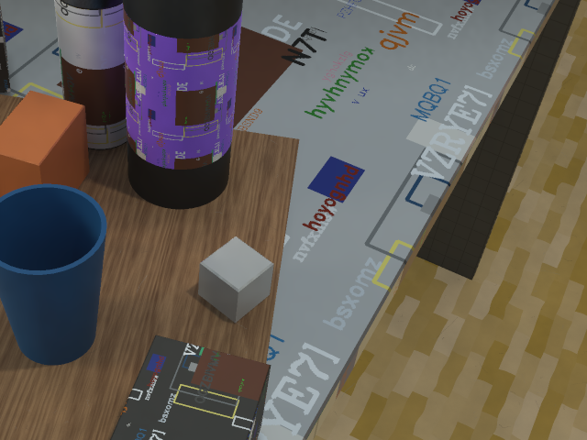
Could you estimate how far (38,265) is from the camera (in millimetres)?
568

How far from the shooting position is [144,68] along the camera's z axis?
1.921ft

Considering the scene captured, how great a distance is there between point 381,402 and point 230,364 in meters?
0.91

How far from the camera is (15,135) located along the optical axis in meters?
0.61

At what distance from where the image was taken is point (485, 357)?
4.765 feet

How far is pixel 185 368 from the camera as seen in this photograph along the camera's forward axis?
49.7 centimetres

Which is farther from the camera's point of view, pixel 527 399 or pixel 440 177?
pixel 527 399

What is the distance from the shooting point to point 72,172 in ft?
2.14

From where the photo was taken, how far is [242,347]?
58.9cm

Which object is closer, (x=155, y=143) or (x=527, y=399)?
(x=155, y=143)

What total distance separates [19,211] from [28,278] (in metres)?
0.06

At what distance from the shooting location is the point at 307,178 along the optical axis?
70.9 centimetres

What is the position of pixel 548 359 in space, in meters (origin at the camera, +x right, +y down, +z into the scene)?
(0.409, 0.224, 1.464)

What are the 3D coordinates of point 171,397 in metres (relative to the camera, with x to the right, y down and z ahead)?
(-0.065, 0.094, 0.483)

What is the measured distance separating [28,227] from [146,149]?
11.8 centimetres

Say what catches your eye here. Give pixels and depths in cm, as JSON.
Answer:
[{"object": "box", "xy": [43, 144], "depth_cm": 60.7}, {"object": "cup", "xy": [56, 295], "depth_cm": 50.6}]

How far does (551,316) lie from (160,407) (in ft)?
3.82

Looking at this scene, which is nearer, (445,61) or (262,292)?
(262,292)
